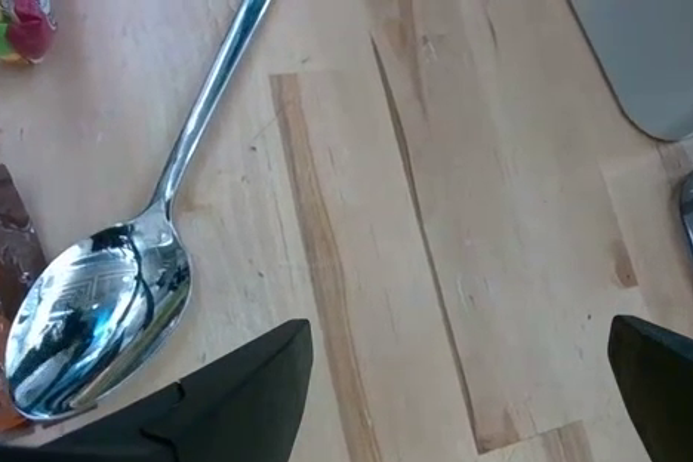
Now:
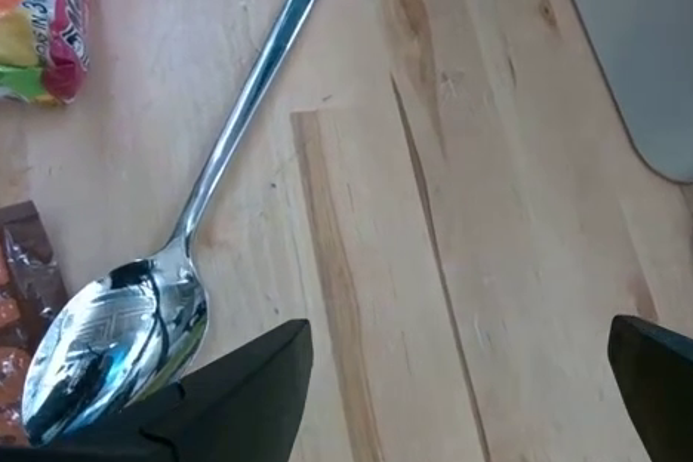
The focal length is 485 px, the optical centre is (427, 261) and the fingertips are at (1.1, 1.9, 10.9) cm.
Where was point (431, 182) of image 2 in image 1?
[412, 145]
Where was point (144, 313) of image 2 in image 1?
[125, 275]
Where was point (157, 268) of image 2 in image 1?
[137, 231]
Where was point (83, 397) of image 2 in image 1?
[70, 354]
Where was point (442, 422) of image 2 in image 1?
[426, 381]
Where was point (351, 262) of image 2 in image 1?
[334, 225]
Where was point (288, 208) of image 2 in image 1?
[270, 171]
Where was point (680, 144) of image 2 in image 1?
[662, 101]
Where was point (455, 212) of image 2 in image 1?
[436, 175]
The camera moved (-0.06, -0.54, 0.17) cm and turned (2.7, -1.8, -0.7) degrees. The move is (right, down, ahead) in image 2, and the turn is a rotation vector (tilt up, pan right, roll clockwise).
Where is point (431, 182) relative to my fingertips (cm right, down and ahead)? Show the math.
Match in image 1: (412, 145)
Lens distortion: small
Without the rotation = (412, 145) rotated by (-2.7, 1.8, 0.7) degrees = (429, 169)
Disparity in y = 169 - 182 = -13 px
Pixels from centre = 169 - 261 = -92 px
Depth = (focal length * move down - pixels from centre * move ahead) / disparity = (485 * (-0.54) - (-92) * 0.17) / (-13) = (-261.9 - (-15.64)) / (-13) = -246.26 / (-13) = 18.9 cm
Right of the camera = (x - centre x) * depth / focal length = (431 - 427) * 18.9 / 485 = 0.2 cm
Down from the camera = (y - centre y) * depth / focal length = (182 - 261) * 18.9 / 485 = -3.1 cm
From the fingertips = (right, down, depth) - fingertips = (0.2, -3.1, 18.9) - (1.1, 1.9, 10.9) = (-0.9, -5.0, 8.0) cm
Between the fingers? no
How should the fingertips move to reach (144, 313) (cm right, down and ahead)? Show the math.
Match in image 1: (125, 275)
Lens distortion: small
Without the rotation = (125, 275) rotated by (-2.7, 1.8, 0.7) degrees = (145, 294)
Disparity in y = 294 - 313 = -19 px
Pixels from centre = 294 - 261 = 33 px
Depth = (focal length * move down - pixels from centre * move ahead) / disparity = (485 * (-0.54) - 33 * 0.17) / (-19) = (-261.9 - 5.61) / (-19) = -267.51 / (-19) = 14.1 cm
Right of the camera = (x - centre x) * depth / focal length = (144 - 427) * 14.1 / 485 = -8.2 cm
Down from the camera = (y - centre y) * depth / focal length = (313 - 261) * 14.1 / 485 = 1.5 cm
From the fingertips = (right, down, depth) - fingertips = (-8.2, 1.5, 14.1) - (1.1, 1.9, 10.9) = (-9.3, -0.4, 3.2) cm
Between the fingers? no
